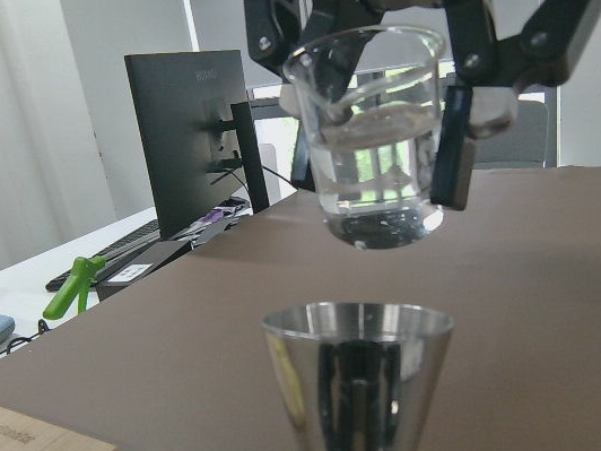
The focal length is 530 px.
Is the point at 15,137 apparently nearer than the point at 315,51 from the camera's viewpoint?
No

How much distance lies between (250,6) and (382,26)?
3.14 inches

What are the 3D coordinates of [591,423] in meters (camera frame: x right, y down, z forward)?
(0.228, 0.155, 0.401)

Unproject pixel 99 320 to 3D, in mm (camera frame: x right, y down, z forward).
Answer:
(-275, 131, 727)

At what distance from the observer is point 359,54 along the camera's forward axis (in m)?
0.164

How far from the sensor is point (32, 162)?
251.0 cm

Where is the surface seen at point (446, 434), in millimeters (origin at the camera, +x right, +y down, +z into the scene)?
(117, 168, 416)

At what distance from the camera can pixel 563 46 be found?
0.156m

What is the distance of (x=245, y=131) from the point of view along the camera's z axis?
1.144 m

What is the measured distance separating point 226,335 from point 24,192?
89.14 inches

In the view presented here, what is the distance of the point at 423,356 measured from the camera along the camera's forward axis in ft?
0.358

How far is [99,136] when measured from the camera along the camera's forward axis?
2.360 meters

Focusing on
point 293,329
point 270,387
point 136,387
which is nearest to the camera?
point 293,329

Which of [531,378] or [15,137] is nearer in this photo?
[531,378]

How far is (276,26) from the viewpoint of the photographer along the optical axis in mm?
214

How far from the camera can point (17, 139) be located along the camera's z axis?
246.5cm

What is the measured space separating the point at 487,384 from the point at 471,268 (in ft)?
0.870

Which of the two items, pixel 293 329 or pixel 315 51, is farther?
pixel 315 51

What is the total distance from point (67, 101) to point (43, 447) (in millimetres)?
2166

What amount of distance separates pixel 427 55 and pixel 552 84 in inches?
1.73

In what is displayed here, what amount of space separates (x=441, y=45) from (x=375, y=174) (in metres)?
0.044

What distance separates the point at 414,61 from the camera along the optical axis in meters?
0.162

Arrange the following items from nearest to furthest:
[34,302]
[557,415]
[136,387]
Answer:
[557,415], [136,387], [34,302]
